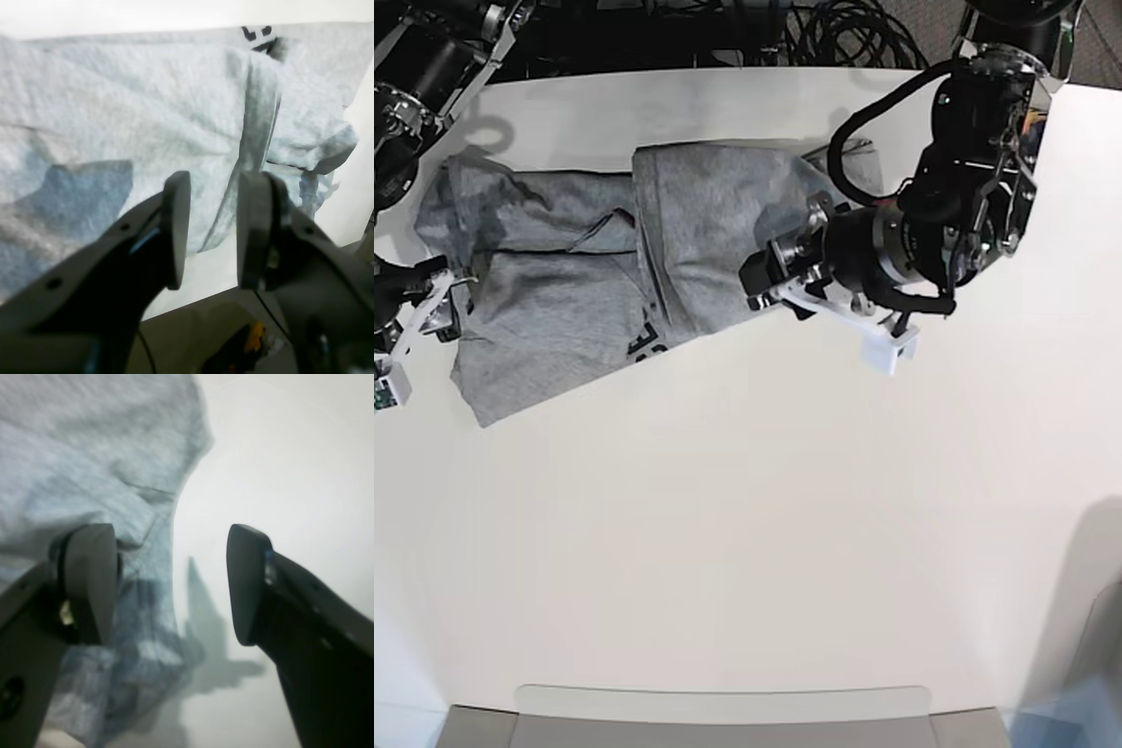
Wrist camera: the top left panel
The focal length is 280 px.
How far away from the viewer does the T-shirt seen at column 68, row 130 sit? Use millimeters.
181 millimeters.
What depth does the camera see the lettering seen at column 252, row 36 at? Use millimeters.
241 millimeters.
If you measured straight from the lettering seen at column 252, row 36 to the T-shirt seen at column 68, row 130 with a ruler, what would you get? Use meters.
0.171 meters.
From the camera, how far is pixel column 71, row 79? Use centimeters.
17.2 centimeters.
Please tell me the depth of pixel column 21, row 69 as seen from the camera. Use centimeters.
16.1 centimeters.
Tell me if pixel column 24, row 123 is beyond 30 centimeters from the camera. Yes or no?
No.
